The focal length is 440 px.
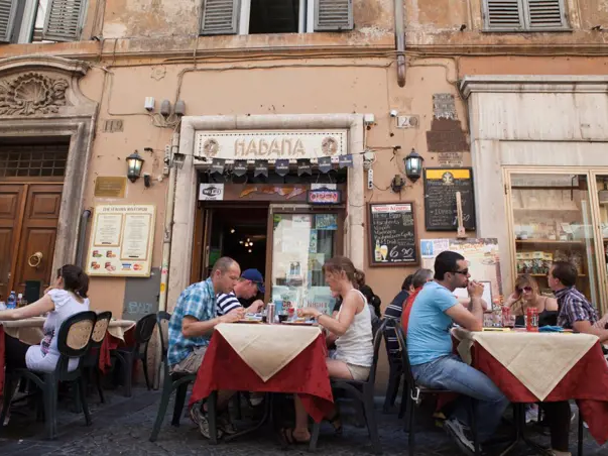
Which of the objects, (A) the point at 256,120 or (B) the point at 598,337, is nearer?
(B) the point at 598,337

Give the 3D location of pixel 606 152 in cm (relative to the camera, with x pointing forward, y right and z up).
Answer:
(612, 411, 102)

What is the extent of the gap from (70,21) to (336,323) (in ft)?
23.0

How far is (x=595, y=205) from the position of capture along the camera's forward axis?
6.04 meters

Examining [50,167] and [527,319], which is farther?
[50,167]

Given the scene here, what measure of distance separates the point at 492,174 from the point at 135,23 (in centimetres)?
590

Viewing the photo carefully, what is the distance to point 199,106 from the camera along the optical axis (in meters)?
6.67

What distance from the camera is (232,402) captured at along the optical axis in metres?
4.28

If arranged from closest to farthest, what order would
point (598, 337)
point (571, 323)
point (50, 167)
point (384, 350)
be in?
point (598, 337), point (571, 323), point (384, 350), point (50, 167)

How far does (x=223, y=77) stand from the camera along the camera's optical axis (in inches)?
266

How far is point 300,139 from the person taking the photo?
642cm

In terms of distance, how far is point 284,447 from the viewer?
10.4 feet

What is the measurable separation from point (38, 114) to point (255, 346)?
5.91 metres

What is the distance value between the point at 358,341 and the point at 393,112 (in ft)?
13.4

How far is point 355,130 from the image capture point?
6312mm

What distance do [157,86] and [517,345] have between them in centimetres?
609

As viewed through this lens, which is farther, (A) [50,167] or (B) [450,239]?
(A) [50,167]

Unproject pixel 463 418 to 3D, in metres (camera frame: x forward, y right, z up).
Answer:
(3.11, 1.11, -1.32)

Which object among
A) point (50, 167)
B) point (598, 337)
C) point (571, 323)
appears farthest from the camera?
point (50, 167)

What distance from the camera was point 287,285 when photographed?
6387 millimetres

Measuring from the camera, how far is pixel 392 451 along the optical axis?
3.25 meters

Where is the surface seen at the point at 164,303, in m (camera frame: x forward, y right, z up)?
(6.04, -1.91, -1.03)

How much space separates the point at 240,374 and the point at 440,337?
143 centimetres
